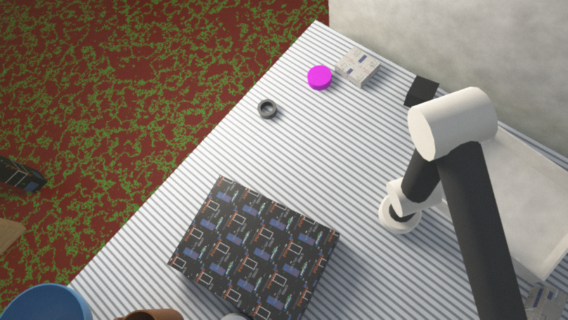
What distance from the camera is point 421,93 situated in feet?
2.575

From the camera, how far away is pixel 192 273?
70.5cm

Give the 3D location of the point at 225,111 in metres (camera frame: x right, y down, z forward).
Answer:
(-0.308, -0.255, 1.874)

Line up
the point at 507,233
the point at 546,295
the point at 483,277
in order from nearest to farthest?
the point at 483,277
the point at 546,295
the point at 507,233

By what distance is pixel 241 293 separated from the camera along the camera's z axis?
67.9 cm

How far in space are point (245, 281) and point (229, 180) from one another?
0.210 metres

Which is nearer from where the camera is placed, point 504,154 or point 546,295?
point 546,295

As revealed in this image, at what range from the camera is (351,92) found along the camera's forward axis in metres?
0.870

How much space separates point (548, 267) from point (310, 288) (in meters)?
0.427

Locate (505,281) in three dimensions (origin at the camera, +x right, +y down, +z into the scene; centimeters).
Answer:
(23.7, 13.0, 38.2)

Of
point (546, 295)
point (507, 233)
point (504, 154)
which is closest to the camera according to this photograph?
point (546, 295)

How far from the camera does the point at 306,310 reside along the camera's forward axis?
70.6 centimetres

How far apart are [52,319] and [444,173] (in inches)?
32.88

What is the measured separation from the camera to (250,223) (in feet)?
2.384

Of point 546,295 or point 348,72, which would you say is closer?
point 546,295

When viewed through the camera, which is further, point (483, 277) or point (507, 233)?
point (507, 233)

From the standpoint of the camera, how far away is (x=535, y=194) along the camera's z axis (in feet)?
2.369

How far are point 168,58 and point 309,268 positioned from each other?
174.2 centimetres

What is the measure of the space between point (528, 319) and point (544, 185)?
271mm

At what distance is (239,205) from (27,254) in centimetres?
156.5

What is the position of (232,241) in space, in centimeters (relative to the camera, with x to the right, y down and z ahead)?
(-10.4, 16.4, 71.8)

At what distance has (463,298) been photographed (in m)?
0.675

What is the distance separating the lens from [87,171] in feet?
6.102
